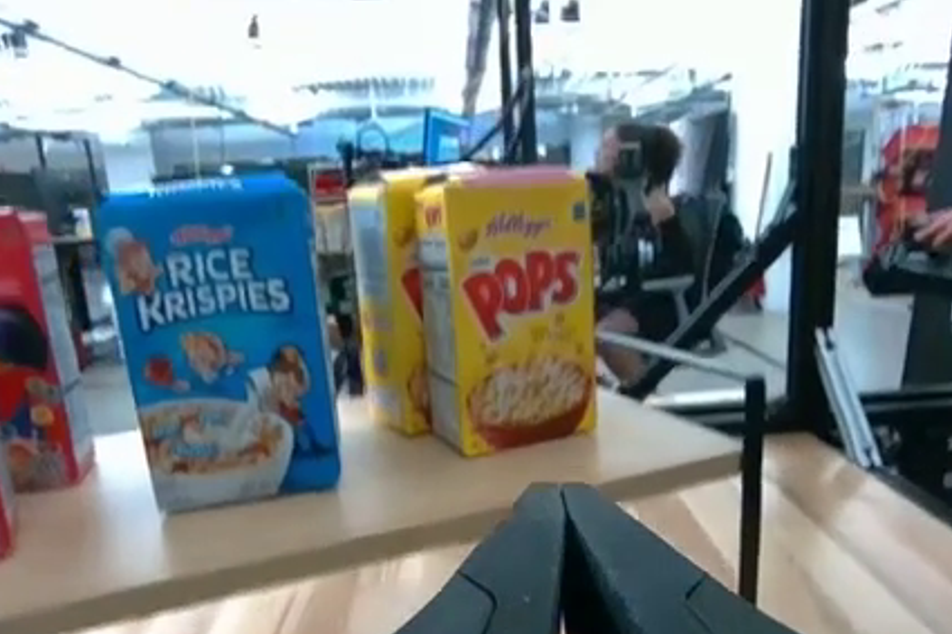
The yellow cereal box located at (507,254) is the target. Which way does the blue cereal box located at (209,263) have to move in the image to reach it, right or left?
Right.

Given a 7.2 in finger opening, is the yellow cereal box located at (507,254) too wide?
No.

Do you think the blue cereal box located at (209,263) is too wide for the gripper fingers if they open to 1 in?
Yes.

